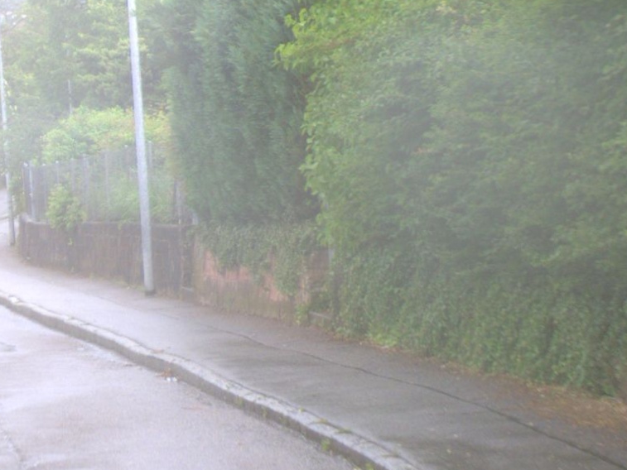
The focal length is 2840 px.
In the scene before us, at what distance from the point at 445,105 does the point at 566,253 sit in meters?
2.34

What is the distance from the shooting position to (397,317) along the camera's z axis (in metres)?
23.3

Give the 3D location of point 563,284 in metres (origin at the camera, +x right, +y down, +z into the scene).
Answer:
(1.59, 0.31, 18.25)

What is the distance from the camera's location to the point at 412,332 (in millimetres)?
22832

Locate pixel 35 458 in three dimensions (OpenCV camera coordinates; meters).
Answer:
(-1.68, 1.34, 17.09)

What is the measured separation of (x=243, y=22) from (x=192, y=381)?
5599 mm

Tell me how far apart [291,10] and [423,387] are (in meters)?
7.98

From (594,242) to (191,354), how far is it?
9587 millimetres

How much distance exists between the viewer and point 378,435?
1658 cm

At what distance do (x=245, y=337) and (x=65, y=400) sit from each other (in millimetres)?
4829

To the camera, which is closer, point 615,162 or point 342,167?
point 615,162

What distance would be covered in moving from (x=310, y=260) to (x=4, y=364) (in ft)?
10.2

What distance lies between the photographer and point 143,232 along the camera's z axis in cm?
4103

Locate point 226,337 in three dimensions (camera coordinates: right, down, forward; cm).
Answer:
(-82, 96, 2686)

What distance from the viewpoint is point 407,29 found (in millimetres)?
20257

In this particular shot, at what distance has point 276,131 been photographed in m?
27.3

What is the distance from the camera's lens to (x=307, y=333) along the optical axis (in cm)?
2629

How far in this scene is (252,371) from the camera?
22087 mm

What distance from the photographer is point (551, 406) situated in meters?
17.2
